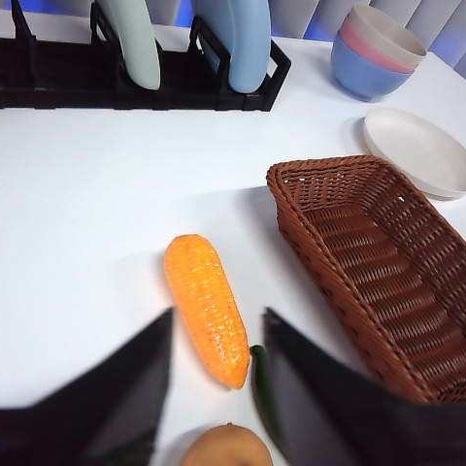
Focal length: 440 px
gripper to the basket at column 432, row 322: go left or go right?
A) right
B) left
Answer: A
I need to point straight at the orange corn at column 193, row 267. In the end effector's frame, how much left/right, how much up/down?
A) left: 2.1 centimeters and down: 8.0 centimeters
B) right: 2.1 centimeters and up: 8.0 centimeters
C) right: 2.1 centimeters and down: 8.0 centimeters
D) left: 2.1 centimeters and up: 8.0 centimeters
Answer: A
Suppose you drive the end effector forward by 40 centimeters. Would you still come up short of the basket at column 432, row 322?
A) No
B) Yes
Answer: A
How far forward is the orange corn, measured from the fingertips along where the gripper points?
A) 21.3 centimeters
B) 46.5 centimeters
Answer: A
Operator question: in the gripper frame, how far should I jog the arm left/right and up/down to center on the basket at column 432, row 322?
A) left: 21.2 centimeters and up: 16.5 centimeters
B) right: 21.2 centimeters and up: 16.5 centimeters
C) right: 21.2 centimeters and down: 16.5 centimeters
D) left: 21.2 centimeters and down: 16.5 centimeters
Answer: C
